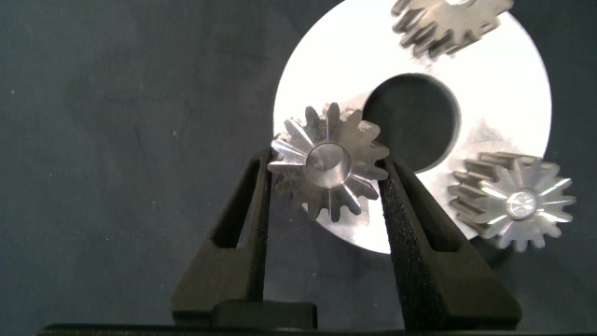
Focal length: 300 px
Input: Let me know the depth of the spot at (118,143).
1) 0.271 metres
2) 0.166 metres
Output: 2) 0.166 metres
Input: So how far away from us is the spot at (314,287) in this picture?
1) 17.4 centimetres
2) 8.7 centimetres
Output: 1) 17.4 centimetres
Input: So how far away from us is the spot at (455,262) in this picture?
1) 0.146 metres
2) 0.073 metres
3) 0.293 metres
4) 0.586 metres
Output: 2) 0.073 metres
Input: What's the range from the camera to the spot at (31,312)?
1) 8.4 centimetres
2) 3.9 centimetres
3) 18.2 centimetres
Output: 3) 18.2 centimetres
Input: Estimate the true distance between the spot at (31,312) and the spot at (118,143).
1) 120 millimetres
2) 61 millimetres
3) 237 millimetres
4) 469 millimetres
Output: 1) 120 millimetres
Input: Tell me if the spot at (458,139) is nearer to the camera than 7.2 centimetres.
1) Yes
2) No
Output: 2) No
